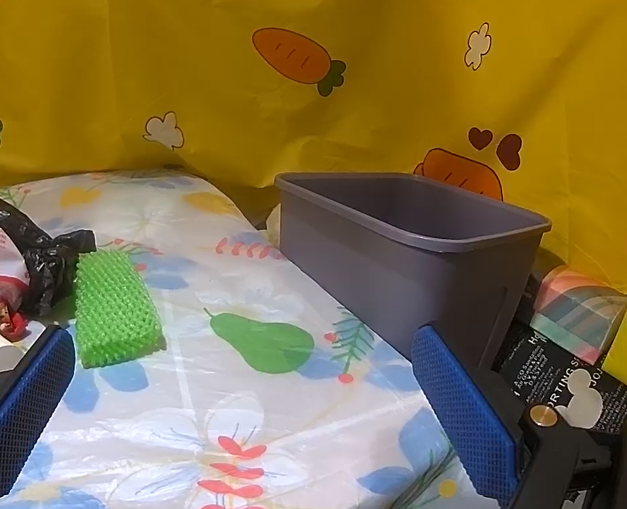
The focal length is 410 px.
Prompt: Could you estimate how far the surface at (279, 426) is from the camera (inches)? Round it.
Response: 9 inches

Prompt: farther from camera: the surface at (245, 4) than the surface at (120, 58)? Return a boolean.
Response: true

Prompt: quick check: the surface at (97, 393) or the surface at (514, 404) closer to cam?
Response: the surface at (514, 404)

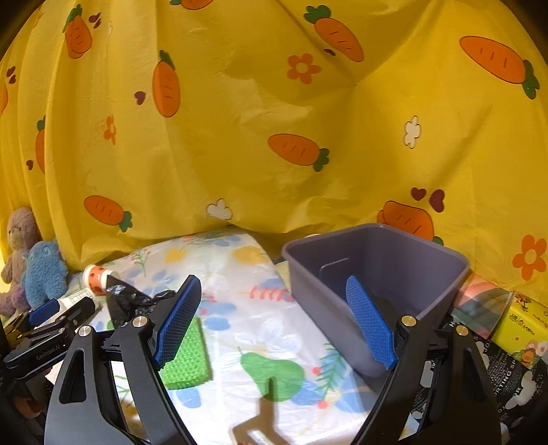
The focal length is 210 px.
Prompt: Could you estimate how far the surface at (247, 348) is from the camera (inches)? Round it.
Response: 9 inches

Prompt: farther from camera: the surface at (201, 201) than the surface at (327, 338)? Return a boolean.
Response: true

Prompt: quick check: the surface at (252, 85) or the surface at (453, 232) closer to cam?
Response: the surface at (453, 232)

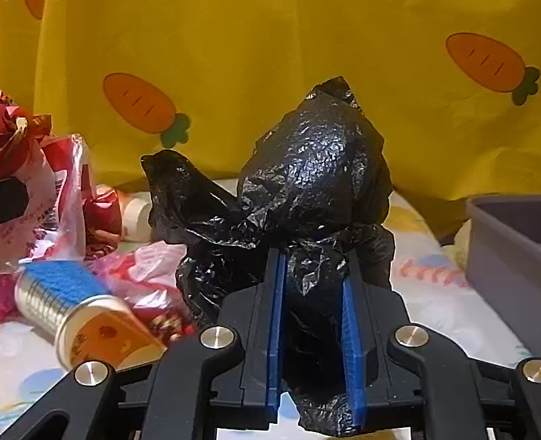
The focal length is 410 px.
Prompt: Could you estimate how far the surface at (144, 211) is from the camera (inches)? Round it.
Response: 20 inches

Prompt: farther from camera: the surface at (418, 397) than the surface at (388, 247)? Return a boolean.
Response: false

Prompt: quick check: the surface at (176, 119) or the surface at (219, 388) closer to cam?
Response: the surface at (219, 388)

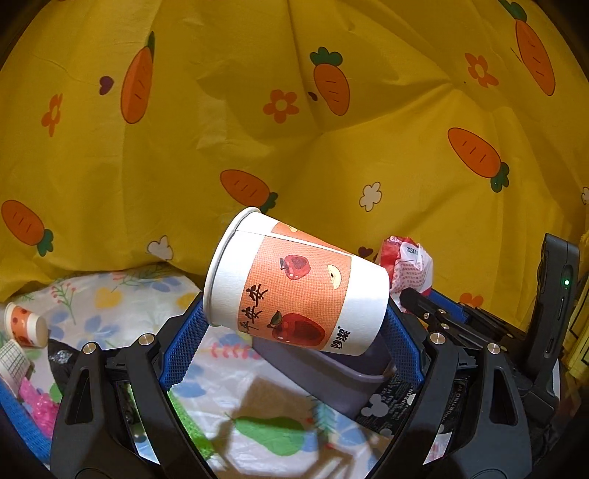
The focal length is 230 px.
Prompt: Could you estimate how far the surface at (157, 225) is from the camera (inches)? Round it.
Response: 14 inches

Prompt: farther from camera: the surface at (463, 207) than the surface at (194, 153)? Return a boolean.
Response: false

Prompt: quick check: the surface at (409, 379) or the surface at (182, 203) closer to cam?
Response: the surface at (409, 379)

